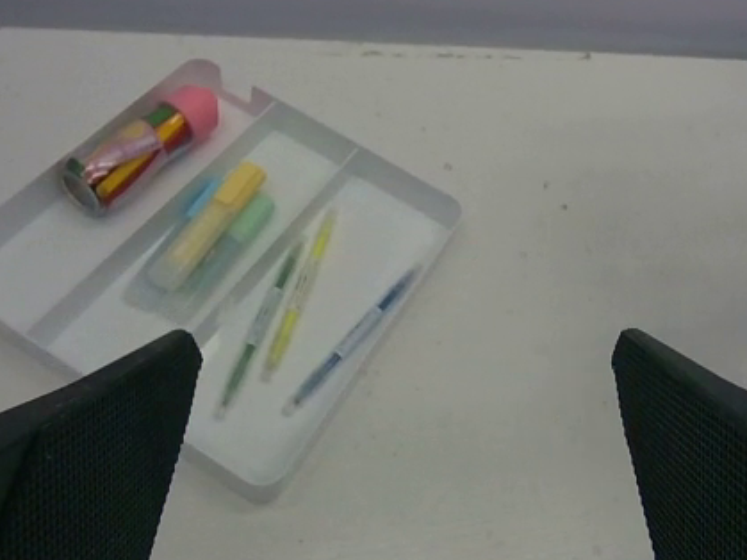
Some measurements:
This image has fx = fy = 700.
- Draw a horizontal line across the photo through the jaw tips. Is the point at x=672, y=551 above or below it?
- below
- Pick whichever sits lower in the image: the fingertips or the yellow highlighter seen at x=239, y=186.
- the fingertips
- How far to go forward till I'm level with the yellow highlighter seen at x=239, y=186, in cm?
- 30.0 cm
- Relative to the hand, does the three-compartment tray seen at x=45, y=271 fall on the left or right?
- left
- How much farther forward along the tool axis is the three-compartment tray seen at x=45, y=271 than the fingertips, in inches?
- 9.2 in
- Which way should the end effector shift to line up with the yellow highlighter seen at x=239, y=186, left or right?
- left
